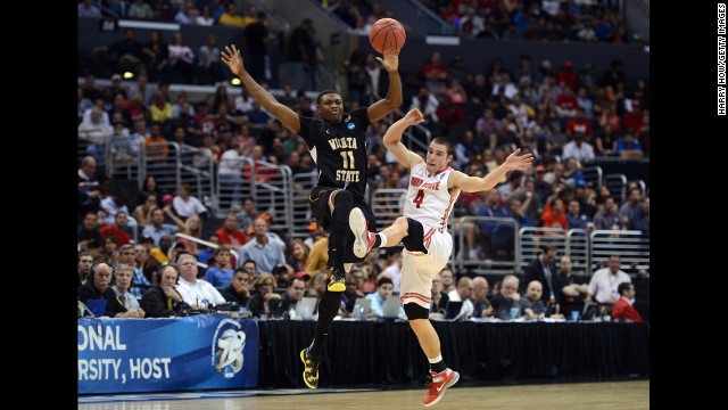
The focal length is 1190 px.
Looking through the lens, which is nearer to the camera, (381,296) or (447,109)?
(381,296)

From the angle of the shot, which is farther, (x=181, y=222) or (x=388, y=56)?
(x=181, y=222)

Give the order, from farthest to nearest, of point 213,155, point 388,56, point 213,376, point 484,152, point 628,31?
point 628,31, point 484,152, point 213,155, point 213,376, point 388,56

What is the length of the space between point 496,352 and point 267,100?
7.97 metres

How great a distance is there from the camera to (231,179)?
23.0 m

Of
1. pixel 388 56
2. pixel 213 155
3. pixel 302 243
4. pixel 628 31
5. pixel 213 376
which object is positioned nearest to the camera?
pixel 388 56

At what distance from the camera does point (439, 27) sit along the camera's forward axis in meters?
32.7

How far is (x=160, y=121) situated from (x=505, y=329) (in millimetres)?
9981

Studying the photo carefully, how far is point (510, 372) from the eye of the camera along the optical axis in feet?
59.8

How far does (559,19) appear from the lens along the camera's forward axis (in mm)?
34625

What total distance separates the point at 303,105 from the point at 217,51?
333 cm

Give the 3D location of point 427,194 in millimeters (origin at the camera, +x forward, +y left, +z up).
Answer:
(11914, -630, 108)

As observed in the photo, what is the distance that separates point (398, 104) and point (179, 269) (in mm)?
5284

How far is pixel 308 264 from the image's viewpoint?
728 inches

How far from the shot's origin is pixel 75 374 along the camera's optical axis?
6.04 m

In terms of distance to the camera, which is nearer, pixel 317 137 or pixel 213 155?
pixel 317 137

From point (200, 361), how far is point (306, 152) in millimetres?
9859

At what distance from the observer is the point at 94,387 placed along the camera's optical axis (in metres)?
14.0

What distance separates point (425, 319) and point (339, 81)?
1833 centimetres

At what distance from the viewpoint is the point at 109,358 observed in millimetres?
14016

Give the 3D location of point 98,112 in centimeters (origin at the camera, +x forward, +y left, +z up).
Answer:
(2306, 513, 179)

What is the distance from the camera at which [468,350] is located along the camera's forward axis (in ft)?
57.4

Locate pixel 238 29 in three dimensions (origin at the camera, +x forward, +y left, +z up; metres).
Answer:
(29.48, 3.10, 4.34)
